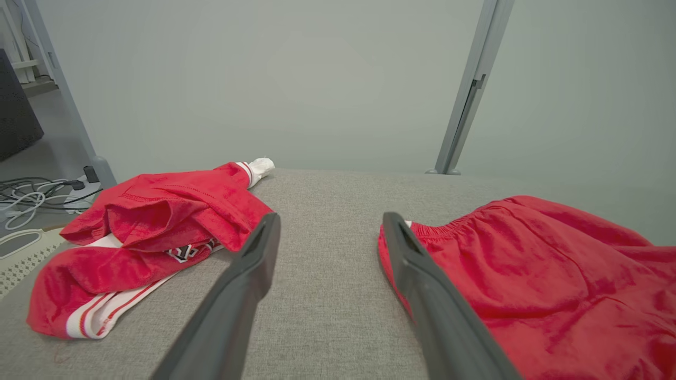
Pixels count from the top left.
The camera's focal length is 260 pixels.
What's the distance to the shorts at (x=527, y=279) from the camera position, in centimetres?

22.3 centimeters.

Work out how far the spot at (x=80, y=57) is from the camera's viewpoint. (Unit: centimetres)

56.3 centimeters.

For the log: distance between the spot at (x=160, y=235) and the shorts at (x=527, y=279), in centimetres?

31.8 centimeters.

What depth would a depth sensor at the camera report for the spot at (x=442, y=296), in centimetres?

6.8 centimeters.

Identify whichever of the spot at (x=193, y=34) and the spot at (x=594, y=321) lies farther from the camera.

The spot at (x=193, y=34).

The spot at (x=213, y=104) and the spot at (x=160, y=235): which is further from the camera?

The spot at (x=213, y=104).

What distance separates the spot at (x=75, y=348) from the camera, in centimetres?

18.0 centimeters.

